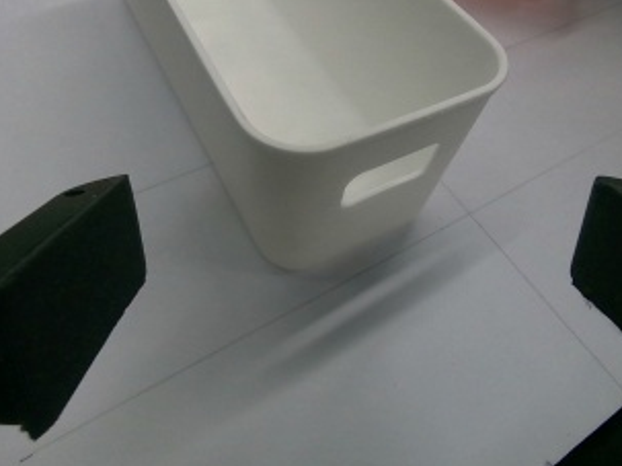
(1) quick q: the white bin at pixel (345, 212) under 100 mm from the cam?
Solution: no
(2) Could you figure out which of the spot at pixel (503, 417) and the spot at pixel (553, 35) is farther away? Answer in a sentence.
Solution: The spot at pixel (553, 35) is more distant.
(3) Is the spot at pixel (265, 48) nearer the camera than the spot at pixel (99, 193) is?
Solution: no
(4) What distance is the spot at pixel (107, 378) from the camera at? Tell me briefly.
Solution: About 180 mm from the camera.
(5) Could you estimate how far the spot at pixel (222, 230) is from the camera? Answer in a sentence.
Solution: I'd say 217 mm.
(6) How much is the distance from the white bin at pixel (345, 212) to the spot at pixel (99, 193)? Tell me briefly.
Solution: Around 103 mm, point to point.
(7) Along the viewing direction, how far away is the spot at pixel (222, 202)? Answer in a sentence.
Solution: It's roughly 226 mm from the lens.
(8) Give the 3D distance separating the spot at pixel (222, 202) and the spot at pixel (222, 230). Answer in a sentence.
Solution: My estimate is 17 mm.
